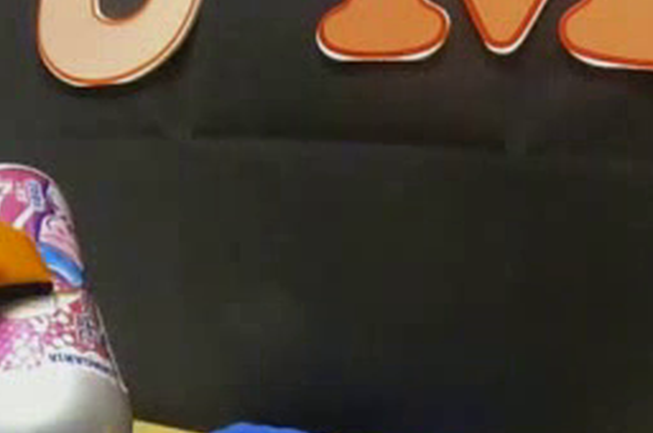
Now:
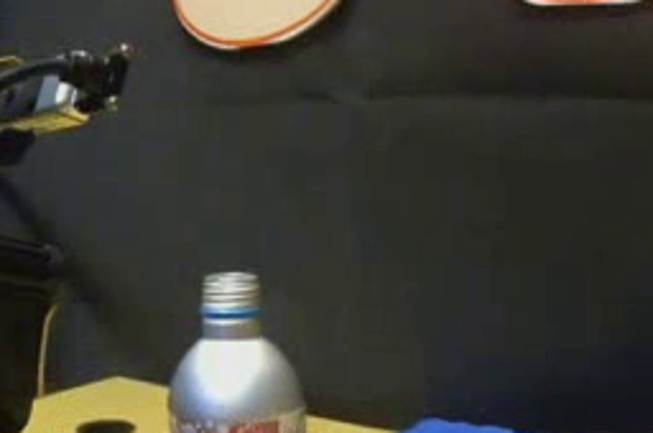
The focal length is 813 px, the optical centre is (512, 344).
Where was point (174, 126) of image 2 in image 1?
[30, 154]
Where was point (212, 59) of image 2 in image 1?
[66, 95]
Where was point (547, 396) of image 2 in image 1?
[334, 403]
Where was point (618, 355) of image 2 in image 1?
[394, 367]
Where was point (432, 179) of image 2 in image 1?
[241, 211]
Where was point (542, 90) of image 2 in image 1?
[335, 135]
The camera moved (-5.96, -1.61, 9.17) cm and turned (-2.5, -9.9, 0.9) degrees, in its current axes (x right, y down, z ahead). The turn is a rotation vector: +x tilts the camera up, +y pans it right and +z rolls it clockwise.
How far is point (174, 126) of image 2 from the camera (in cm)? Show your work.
Match in image 1: (30, 154)
Lens distortion: too large to triangulate
Estimated depth ≈ 75.4 cm
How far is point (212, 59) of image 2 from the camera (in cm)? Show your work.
Match in image 1: (66, 95)
Lens distortion: too large to triangulate
Estimated depth ≈ 71.1 cm
